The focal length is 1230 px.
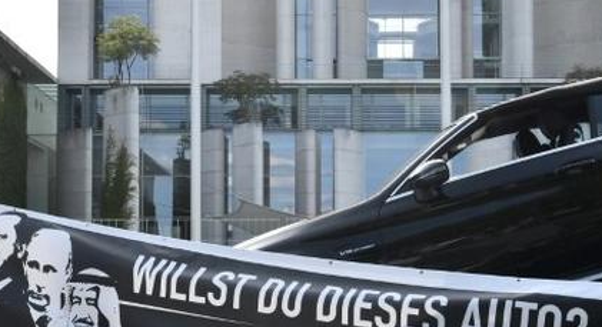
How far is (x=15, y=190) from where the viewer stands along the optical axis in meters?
55.9

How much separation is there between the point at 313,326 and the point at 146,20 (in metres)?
51.4

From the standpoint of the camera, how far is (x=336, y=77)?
55.7 metres

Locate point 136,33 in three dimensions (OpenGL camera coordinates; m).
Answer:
(-7.09, 5.63, -53.69)

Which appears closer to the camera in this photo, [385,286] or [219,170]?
[385,286]

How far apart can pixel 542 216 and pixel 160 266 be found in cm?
236

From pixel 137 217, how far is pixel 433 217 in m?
43.9

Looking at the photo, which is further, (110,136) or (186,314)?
(110,136)

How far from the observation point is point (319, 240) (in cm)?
802

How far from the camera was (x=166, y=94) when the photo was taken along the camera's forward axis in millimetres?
53641

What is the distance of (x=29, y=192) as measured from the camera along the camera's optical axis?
58.6m

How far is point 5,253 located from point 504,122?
10.8ft

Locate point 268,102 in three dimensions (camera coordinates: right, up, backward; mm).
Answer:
(-1407, 2646, -52993)

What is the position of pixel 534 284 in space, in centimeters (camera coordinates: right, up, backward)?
(119, -62, -624)

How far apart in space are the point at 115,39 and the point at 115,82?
1.93 m

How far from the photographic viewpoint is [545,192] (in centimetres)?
756

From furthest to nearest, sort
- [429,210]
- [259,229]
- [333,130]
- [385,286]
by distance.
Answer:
1. [333,130]
2. [259,229]
3. [429,210]
4. [385,286]

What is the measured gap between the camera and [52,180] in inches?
2398

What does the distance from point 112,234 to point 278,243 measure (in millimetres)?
1320

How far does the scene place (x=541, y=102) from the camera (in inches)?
317

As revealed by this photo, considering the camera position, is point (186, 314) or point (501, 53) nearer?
point (186, 314)

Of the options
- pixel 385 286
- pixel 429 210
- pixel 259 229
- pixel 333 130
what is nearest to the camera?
pixel 385 286

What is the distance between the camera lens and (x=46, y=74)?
61.2 metres
